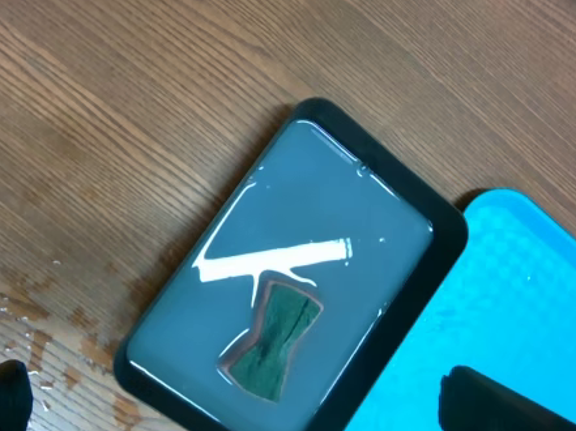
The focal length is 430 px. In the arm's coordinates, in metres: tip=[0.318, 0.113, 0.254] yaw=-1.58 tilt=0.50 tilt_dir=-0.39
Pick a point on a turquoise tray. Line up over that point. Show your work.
Turquoise tray: at (532, 318)
Where the gripper would land: (173, 277)
Error right in the image ≈ 0.349 m
Error up in the image ≈ -0.044 m
Image right, in the arm's axes = (cos(yaw), sin(yaw)) = (cos(-1.58), sin(-1.58)) = (-0.009, -1.000)
Image up, in the arm's axes = (-sin(yaw), cos(yaw)) = (1.000, -0.009)
Move = error right × image right + error up × image up = 0.349 × (-0.009, -1.000) + (-0.044) × (1.000, -0.009) = (-0.047, -0.349) m
Target = tip + move = (0.318, 0.113) + (-0.047, -0.349) = (0.271, -0.236) m
Length of the move = √((-0.047)² + (-0.349)²) = 0.352 m
Lined up already (within 0.02 m)? 0.352 ≥ 0.02, so no
